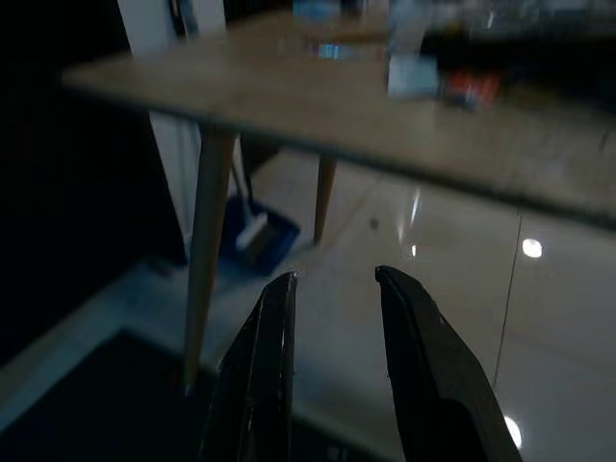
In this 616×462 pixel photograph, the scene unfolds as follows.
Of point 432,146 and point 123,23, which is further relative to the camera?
point 123,23

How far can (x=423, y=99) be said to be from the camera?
1.246 ft

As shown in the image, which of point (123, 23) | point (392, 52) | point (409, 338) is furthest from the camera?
point (123, 23)

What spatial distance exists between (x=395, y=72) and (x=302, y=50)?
16.6cm

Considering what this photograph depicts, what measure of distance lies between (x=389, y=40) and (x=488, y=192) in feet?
1.292

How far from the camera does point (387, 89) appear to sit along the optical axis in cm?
40.5

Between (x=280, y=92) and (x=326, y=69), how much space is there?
9.5 centimetres

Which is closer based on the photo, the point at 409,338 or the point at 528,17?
the point at 409,338

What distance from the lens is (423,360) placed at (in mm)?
73

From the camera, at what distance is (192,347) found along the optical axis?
82.3cm

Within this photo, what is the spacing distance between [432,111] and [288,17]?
1.718 feet

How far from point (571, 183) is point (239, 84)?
1.067 ft

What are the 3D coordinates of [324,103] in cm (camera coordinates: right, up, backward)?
(1.5, 11.5, -37.5)

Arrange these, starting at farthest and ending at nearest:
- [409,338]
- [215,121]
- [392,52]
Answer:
[392,52]
[215,121]
[409,338]

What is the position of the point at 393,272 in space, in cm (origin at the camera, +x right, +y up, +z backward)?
(2.7, -1.5, -12.6)

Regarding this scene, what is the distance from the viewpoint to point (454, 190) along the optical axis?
27.3 cm

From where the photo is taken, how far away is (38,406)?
2.943 ft

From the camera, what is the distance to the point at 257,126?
0.339 m

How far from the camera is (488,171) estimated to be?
0.882ft

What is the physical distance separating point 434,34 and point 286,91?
20.8 centimetres

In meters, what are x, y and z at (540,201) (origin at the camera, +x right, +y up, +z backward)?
(0.147, 0.014, -0.248)

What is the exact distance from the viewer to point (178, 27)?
98.0cm

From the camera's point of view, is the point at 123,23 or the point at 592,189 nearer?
the point at 592,189
